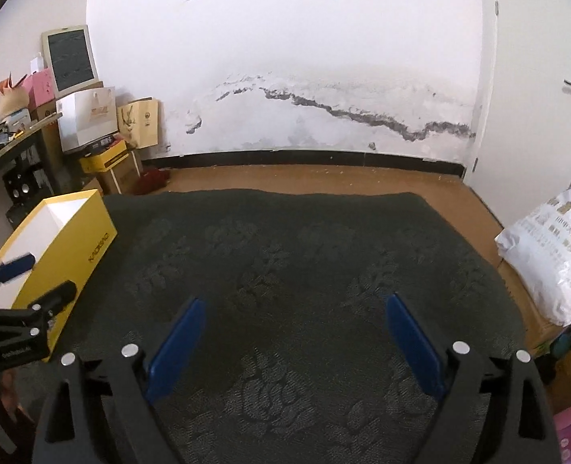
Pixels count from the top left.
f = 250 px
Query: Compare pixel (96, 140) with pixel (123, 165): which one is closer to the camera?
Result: Pixel (96, 140) is in front.
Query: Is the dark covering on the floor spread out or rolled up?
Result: It is spread out across the floor.
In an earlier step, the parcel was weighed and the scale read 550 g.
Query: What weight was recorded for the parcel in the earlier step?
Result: 550 g
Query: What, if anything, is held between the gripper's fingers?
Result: The gripper is not holding anything.
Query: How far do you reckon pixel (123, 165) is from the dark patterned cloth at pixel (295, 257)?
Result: It's about 1496 mm.
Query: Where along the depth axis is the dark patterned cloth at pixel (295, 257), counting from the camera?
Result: I'd say 367 mm.
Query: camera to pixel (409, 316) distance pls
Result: It's roughly 89 mm from the lens.
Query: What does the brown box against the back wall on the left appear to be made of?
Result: It appears to be made of cardboard.
